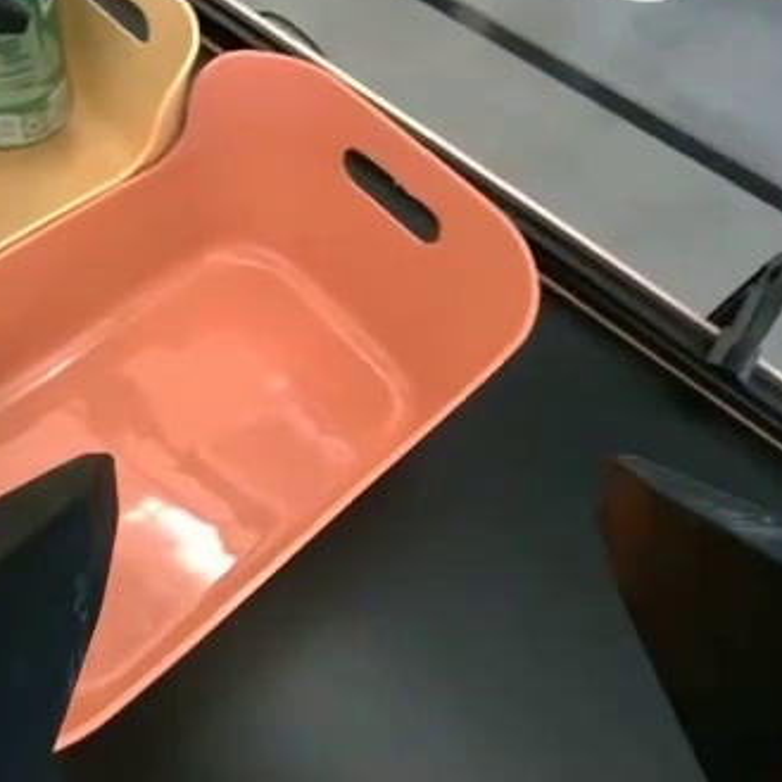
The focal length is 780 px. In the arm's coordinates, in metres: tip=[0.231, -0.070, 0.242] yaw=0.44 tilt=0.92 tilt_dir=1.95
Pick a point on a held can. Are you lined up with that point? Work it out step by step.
Held can: at (10, 89)
Spot straight below the gripper: (266, 716)
Error right in the image ≈ -0.136 m
Error up in the image ≈ 0.270 m
Image right, in the arm's axes = (cos(yaw), sin(yaw)) = (cos(0.44), sin(0.44)) = (0.905, 0.426)
Image up, in the arm's axes = (-sin(yaw), cos(yaw)) = (-0.426, 0.905)
Move = error right × image right + error up × image up = -0.136 × (0.905, 0.426) + 0.270 × (-0.426, 0.905) = (-0.238, 0.186) m
Goal = tip + move = (0.231, -0.070) + (-0.238, 0.186) = (-0.007, 0.116) m
Length of the move = √((-0.238)² + 0.186²) = 0.302 m
Lined up (within 0.02 m)? 0.302 ≥ 0.02, so no
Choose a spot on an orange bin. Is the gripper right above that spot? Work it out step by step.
Orange bin: at (467, 284)
Spot straight below the gripper: (266, 716)
Error right in the image ≈ 0.077 m
Error up in the image ≈ 0.158 m
Image right, in the arm's axes = (cos(yaw), sin(yaw)) = (cos(0.44), sin(0.44)) = (0.905, 0.426)
Image up, in the arm's axes = (-sin(yaw), cos(yaw)) = (-0.426, 0.905)
Move = error right × image right + error up × image up = 0.077 × (0.905, 0.426) + 0.158 × (-0.426, 0.905) = (0.002, 0.176) m
Goal = tip + move = (0.231, -0.070) + (0.002, 0.176) = (0.233, 0.106) m
Length of the move = √(0.002² + 0.176²) = 0.176 m
Lined up (within 0.02 m)? 0.176 ≥ 0.02, so no
